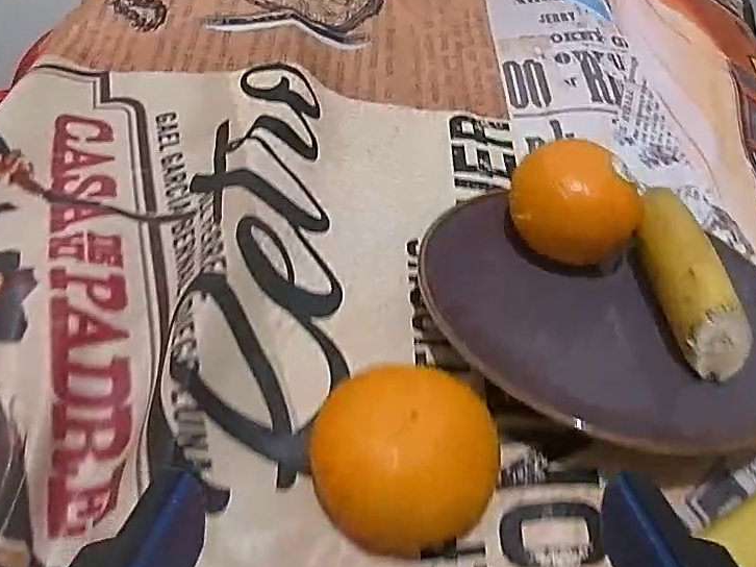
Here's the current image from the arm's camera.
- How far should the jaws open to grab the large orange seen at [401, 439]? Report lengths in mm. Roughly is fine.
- about 61 mm
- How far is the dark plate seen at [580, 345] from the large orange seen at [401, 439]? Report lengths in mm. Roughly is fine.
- about 111 mm
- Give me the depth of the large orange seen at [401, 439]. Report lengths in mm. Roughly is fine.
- about 196 mm
